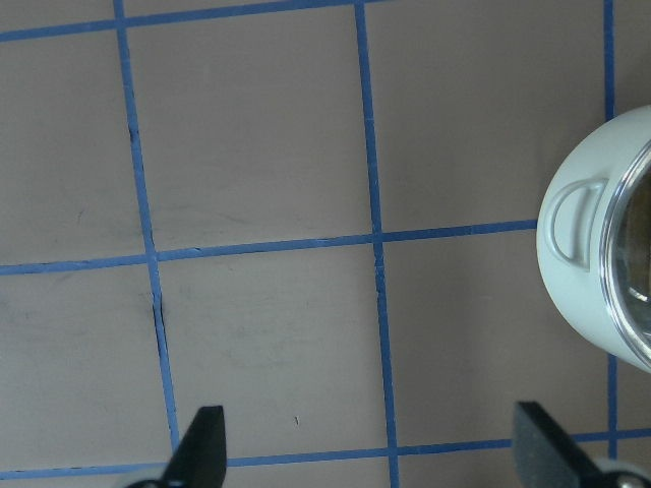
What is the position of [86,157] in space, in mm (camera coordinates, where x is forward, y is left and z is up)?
(486, 251, 89)

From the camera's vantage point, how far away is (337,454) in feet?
1.702

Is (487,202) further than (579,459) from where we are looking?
Yes

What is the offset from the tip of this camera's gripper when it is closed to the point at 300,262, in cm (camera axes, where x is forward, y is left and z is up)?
(33.3, 4.3, 3.8)

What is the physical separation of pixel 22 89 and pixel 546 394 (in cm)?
63.4

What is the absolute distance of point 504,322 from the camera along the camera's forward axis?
496 mm

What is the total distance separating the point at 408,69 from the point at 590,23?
18.2 cm

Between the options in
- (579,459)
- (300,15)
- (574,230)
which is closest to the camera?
(579,459)

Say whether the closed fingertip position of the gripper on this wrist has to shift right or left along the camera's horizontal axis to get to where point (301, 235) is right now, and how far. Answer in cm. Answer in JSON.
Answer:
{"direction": "left", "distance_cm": 4.1}

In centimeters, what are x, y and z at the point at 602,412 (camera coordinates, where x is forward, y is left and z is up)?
(50.5, -29.4, -18.2)

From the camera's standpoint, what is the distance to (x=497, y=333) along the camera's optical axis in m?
0.497

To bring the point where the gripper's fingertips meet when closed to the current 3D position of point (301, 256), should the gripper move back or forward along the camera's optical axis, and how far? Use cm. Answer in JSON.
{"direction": "forward", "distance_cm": 33.2}

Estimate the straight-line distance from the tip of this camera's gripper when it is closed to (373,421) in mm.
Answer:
379

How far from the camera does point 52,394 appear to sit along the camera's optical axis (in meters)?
0.519

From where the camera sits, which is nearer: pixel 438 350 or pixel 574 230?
pixel 574 230

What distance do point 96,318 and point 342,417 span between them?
0.287m

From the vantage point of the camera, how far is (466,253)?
488 mm

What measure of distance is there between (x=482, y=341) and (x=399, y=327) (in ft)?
0.293

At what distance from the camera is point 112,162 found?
19.13 inches

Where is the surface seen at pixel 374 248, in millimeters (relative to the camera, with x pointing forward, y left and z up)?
(490, -47, -6)

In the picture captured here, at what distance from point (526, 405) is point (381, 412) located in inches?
15.55

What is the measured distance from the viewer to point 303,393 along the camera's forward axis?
1.676 ft

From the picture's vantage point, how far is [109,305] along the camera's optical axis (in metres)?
0.505

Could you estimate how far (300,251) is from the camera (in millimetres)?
492

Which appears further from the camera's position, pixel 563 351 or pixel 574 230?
pixel 563 351

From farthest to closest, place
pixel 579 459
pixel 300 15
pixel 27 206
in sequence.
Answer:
pixel 27 206
pixel 300 15
pixel 579 459

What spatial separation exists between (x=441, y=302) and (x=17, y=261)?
1.487 ft
